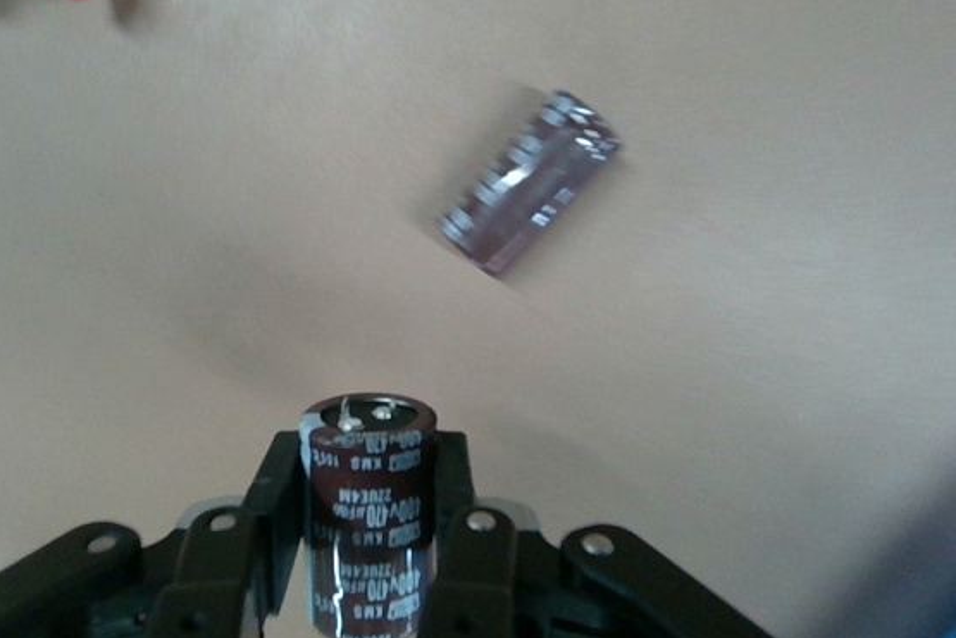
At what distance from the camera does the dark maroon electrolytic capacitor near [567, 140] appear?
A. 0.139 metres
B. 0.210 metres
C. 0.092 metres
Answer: B. 0.210 metres
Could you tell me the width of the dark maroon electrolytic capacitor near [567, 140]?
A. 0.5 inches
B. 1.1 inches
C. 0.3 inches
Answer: B. 1.1 inches
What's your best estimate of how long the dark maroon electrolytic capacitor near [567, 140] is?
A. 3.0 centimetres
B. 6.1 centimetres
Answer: B. 6.1 centimetres
